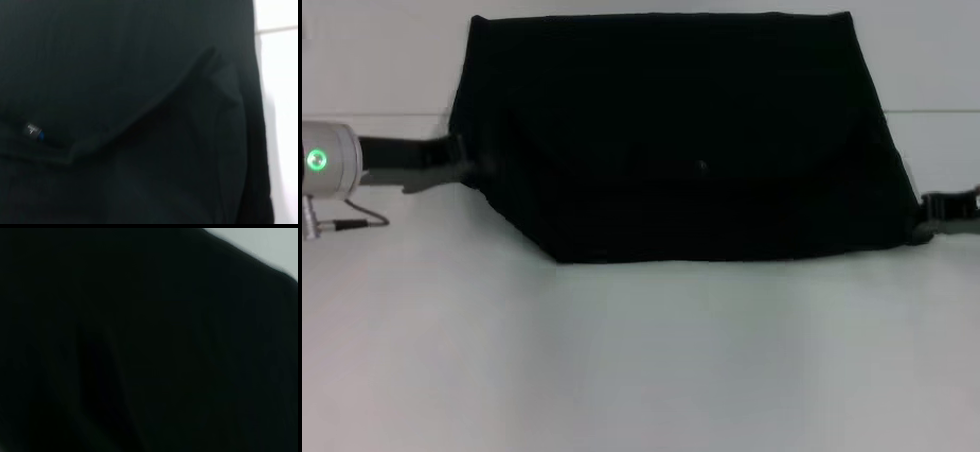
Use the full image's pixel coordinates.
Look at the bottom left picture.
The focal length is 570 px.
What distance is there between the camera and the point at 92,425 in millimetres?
320

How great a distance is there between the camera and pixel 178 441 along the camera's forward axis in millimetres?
362

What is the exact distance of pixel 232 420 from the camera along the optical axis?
0.42m

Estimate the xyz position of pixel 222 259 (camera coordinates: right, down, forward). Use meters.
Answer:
(0.071, -0.078, 0.557)

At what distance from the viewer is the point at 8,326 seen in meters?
0.32

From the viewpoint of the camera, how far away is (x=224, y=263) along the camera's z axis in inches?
21.85

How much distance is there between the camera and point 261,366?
0.49 meters

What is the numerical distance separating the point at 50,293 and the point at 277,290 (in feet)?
1.02

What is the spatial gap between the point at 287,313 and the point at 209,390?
203 mm

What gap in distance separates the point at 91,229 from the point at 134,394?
0.14m

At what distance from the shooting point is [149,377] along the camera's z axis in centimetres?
38.1

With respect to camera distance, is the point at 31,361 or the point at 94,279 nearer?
the point at 31,361

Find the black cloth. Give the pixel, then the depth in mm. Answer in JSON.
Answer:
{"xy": [160, 383], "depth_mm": 385}

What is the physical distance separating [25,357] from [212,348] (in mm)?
182

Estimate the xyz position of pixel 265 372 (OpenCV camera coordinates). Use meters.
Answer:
(0.099, 0.028, 0.489)

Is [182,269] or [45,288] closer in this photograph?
[45,288]

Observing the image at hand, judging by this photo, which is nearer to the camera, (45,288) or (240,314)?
(45,288)

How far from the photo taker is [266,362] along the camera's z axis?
50.0 cm
